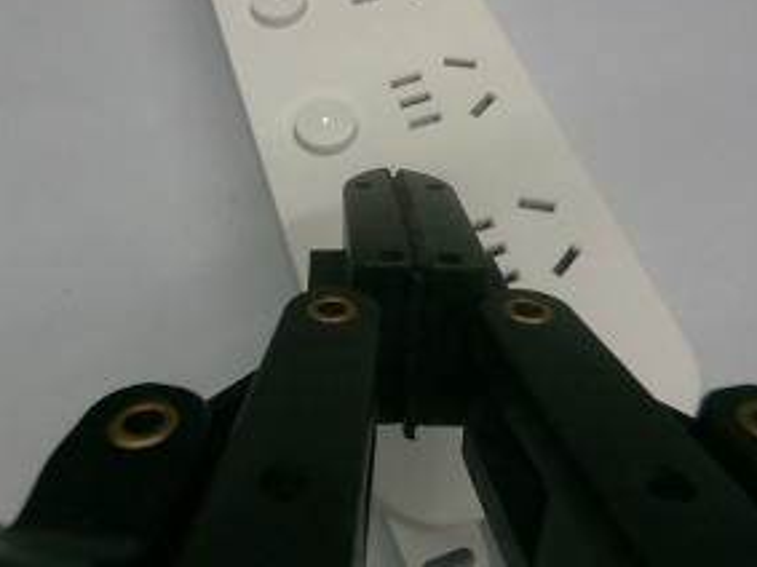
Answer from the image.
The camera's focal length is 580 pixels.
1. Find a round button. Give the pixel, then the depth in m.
column 325, row 127, 0.131 m
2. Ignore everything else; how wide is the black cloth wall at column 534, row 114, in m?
not in view
